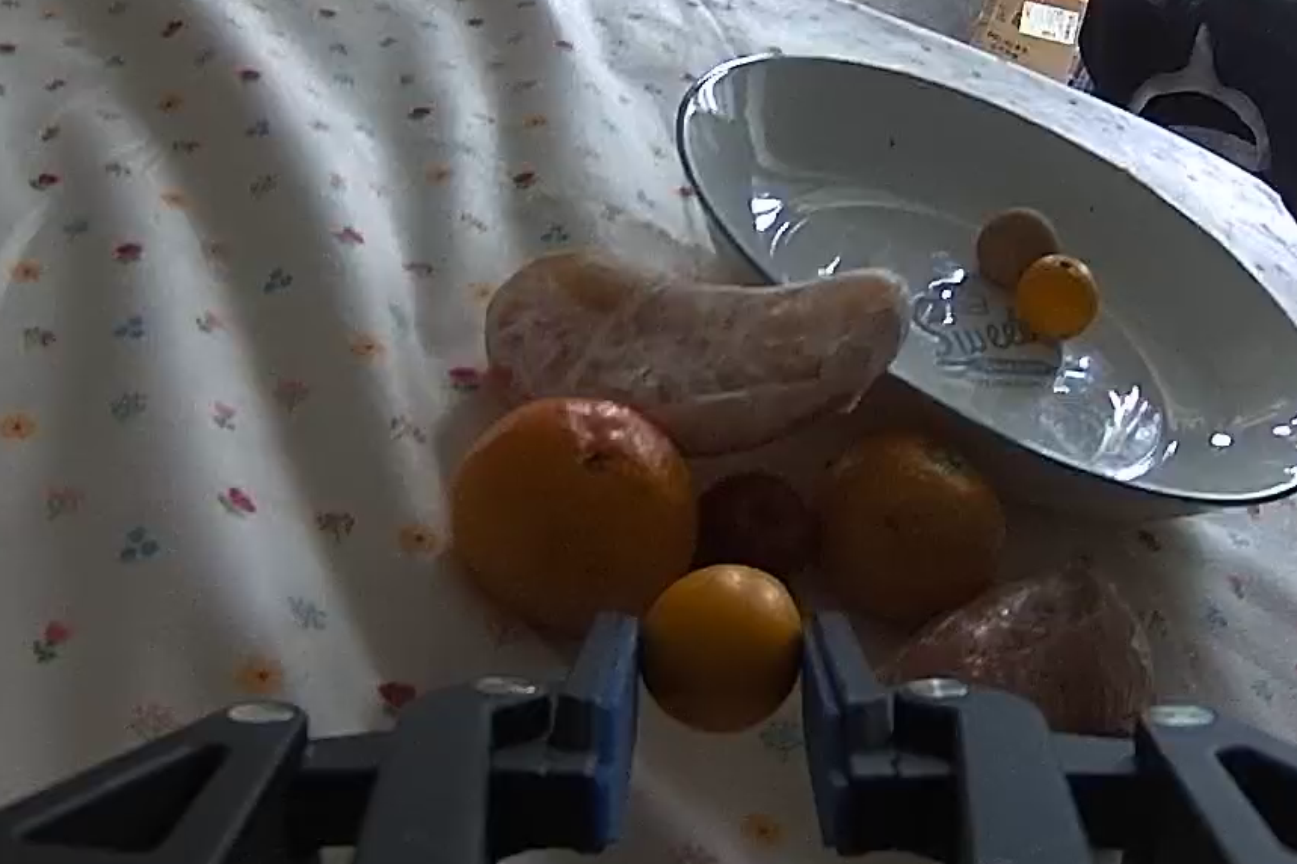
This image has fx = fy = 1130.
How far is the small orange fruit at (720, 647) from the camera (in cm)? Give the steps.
Physical size ≈ 2.1 cm
Edge pixels: (714, 733), (727, 565)
Size in the image = √((727 − 714)² + (733 − 565)²) = 169 px
Depth = focal length × physical size / size in the image = 1130 × 2.1 / 169 = 14.0 cm
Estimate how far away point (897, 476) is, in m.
0.213
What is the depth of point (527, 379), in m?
0.222
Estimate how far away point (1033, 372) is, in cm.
31.5
